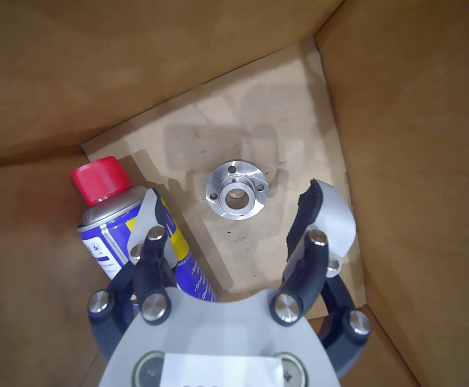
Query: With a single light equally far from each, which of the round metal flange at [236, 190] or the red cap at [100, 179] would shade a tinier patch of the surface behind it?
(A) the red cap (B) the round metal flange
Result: A
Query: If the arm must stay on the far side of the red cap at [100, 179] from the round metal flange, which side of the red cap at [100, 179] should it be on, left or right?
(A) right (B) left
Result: B
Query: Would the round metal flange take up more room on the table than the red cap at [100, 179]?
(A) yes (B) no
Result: A
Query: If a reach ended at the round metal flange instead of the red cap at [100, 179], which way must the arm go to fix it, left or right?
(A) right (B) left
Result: B
